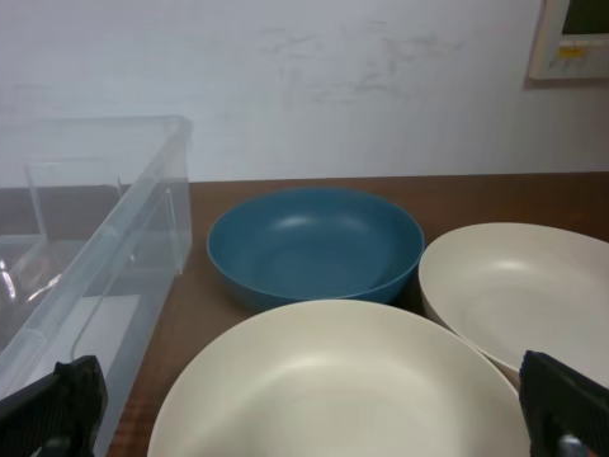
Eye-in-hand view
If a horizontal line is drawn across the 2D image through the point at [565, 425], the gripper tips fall above it.
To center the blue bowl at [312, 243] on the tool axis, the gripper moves 9 mm right and 135 mm down.
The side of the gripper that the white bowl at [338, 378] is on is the right.
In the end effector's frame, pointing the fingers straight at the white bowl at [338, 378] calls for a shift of 24 mm right and 145 mm down.
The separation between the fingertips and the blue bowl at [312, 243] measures 364 mm.
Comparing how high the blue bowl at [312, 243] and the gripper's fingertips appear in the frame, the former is higher.
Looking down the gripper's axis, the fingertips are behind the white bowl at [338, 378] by 146 mm.
